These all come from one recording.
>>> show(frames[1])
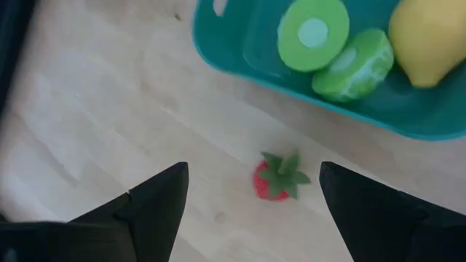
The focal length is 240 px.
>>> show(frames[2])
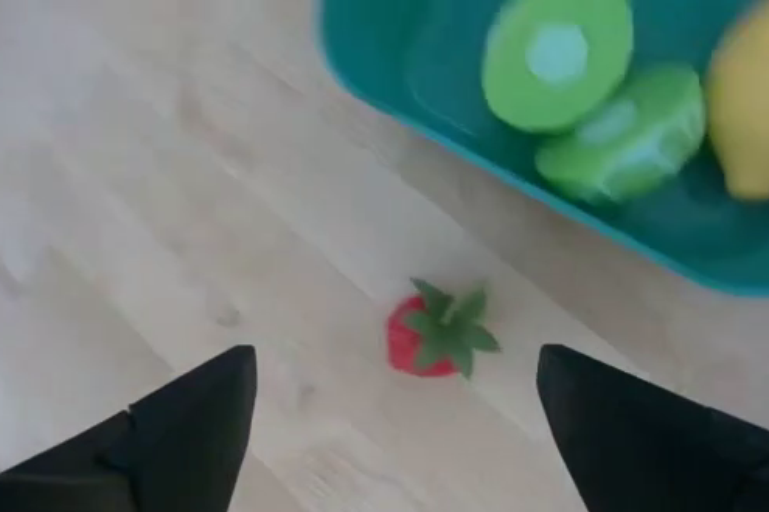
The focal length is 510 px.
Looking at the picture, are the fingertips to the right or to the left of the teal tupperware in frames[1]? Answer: Left
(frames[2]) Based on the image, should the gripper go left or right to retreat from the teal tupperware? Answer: Left
